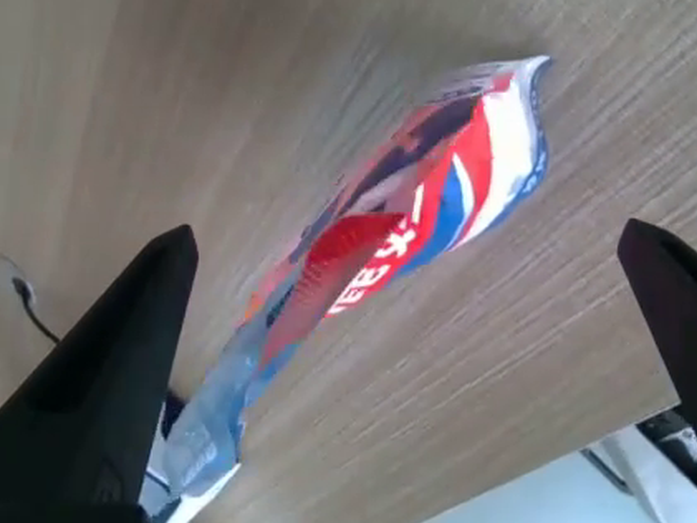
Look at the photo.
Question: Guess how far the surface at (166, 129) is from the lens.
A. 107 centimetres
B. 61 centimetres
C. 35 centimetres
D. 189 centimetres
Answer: C

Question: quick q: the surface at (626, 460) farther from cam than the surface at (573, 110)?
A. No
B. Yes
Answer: B

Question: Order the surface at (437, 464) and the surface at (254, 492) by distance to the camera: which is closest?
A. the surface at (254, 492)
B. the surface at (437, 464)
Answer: B

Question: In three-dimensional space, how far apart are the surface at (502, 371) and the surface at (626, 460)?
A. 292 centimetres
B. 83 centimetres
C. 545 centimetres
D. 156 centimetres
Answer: B

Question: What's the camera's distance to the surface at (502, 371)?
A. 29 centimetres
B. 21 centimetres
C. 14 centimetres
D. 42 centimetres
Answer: A

